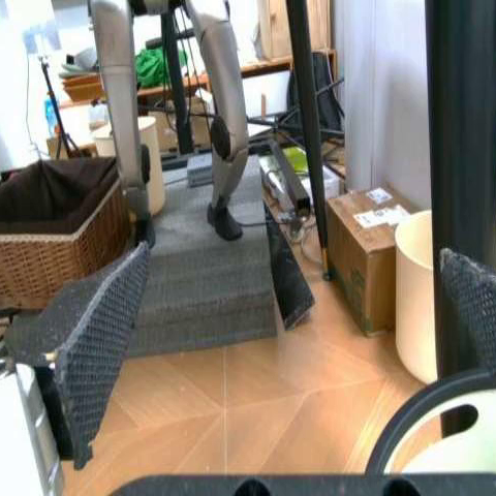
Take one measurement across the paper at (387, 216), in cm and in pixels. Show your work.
Real size ≈ 13.7 cm
Edge pixels: (359, 222), (407, 212)
Apparent size = √((407 - 359)² + (222 - 212)²) = 49 px
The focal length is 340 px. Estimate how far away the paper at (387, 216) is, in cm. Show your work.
Distance = focal length × real size / apparent size = 340 × 13.7 / 49 = 95.1 cm
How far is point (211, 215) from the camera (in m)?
1.200
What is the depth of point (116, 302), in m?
0.094
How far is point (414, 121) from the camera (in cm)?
89.9
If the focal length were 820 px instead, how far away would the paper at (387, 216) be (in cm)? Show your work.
Distance = focal length × real size / apparent size = 820 × 13.7 / 49 = 229.3 cm
